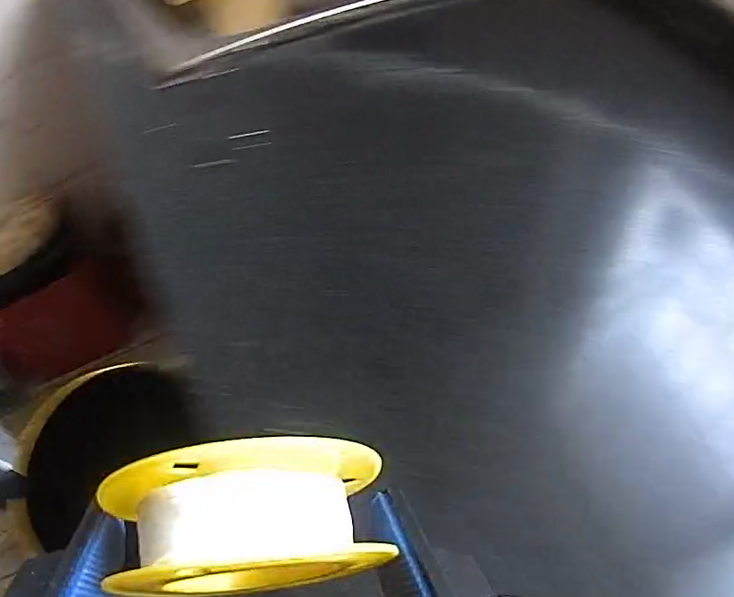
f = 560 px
Query: Compute the depth of the point at (358, 3) in camera coordinates. I need it in inches. Reply in plain English.
Result: 16.1 in from the camera.
Query: How far into the scene is the point at (556, 579), counting from the camera in inches? Reply in plain English.
Result: The point at (556, 579) sits about 6.8 in away.
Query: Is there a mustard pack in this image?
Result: No.
Query: Locate a round yellow-rimmed bin and estimate the distance from the camera (inches).
Result: (101, 447), 24.7 in
Query: Does this frame include the yellow spool?
Result: Yes.
